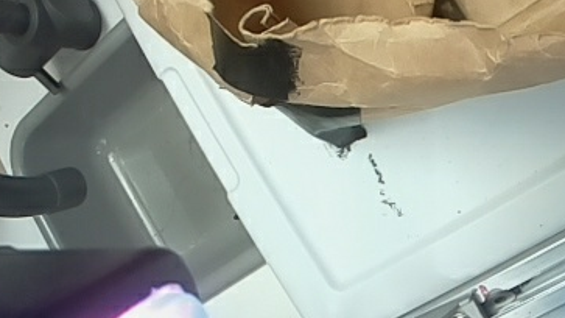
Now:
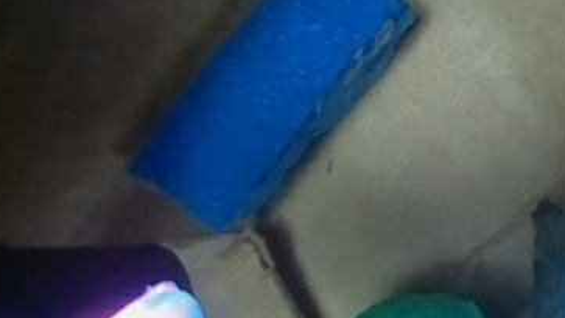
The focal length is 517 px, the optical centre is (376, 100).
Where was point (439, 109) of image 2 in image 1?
out of view
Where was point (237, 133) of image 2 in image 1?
out of view
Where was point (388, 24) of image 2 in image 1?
out of view
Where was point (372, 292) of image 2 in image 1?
out of view
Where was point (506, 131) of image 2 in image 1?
out of view
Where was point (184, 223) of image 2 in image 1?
out of view
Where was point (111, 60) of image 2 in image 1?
out of view
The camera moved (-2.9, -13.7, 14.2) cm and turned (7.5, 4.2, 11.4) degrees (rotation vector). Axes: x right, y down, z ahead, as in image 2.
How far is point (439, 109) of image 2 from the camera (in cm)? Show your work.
In image 1: out of view, so can't triangulate
Estimated depth ≈ 12.4 cm
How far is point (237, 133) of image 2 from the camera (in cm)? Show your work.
In image 1: out of view, so can't triangulate
Estimated depth ≈ 11.5 cm
